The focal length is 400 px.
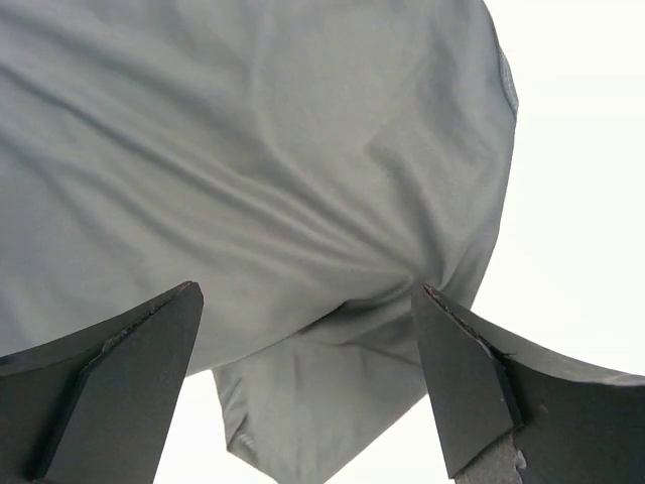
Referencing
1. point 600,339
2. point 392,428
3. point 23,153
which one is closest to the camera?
point 600,339

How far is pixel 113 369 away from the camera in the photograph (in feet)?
0.288

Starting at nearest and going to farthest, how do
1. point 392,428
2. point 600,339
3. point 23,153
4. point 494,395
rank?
point 494,395
point 600,339
point 392,428
point 23,153

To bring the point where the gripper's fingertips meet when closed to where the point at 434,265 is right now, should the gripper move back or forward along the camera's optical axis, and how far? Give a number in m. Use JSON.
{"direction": "forward", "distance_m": 0.109}

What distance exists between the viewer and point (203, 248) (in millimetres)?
295

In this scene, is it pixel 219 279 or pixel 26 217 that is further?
pixel 26 217

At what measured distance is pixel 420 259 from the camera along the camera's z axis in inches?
10.25

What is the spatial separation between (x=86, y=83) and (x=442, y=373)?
332mm

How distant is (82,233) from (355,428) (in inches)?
10.37

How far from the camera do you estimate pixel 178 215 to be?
29.6cm

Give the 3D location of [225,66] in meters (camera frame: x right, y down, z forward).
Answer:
(-0.069, -0.128, 0.276)

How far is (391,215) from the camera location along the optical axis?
26.1 cm

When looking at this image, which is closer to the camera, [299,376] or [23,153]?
[299,376]

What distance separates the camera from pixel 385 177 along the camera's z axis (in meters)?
0.259

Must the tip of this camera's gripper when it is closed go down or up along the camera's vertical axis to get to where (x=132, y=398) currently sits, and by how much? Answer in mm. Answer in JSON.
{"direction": "down", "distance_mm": 21}

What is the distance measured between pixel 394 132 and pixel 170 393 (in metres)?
0.202

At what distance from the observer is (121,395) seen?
92mm

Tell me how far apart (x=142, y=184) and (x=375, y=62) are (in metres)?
0.191

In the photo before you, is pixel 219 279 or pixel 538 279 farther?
pixel 219 279

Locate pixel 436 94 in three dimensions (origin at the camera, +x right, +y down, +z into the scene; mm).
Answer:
(72, -97, 247)

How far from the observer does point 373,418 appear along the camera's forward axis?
0.281 metres

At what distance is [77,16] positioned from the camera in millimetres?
299

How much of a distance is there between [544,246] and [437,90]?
118mm

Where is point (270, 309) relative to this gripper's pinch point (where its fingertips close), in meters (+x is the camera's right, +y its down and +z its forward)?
(-0.032, 0.028, 0.140)

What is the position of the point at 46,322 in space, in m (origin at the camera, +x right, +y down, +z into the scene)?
(-0.239, 0.064, 0.338)

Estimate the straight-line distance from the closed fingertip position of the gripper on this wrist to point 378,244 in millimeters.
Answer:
125

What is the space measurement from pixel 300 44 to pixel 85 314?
0.273 meters
